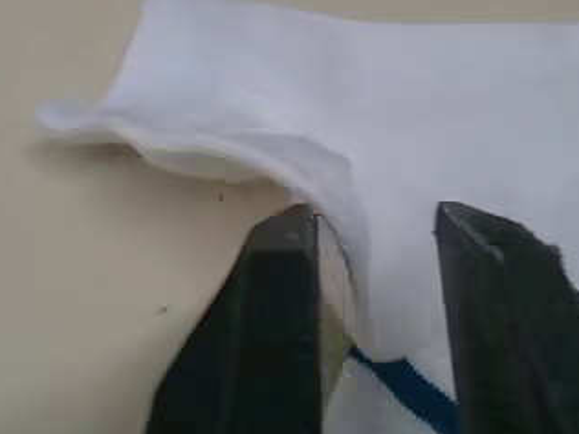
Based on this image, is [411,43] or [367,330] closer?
[367,330]

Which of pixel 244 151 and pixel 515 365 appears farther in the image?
pixel 244 151

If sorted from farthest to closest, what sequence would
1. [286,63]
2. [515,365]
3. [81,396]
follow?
[286,63] > [81,396] > [515,365]

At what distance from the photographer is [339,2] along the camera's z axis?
18.1cm

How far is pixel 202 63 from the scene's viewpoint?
15.1 cm

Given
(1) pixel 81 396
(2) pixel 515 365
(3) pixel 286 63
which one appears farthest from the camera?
(3) pixel 286 63

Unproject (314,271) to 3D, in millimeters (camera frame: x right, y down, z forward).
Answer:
(3, 6, 78)

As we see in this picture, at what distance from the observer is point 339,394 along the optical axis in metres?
0.116

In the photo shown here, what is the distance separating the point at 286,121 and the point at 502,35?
2.75 inches

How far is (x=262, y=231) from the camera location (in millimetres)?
87

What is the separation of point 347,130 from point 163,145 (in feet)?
0.129

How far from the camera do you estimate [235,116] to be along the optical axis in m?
0.144

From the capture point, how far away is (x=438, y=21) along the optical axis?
187 millimetres

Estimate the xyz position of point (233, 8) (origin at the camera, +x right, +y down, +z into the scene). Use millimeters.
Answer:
(-13, -48, 162)

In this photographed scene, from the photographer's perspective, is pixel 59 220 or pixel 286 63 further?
pixel 286 63

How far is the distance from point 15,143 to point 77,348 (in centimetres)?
4.2

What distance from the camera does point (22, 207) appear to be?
0.127 meters

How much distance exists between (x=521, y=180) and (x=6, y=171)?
10.1 cm

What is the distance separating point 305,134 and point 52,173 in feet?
0.159

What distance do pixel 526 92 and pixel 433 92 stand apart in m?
0.025

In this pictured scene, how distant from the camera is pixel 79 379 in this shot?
112 millimetres

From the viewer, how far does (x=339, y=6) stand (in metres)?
0.181

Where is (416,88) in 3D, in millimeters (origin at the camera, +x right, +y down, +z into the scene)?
(29, -29, 161)
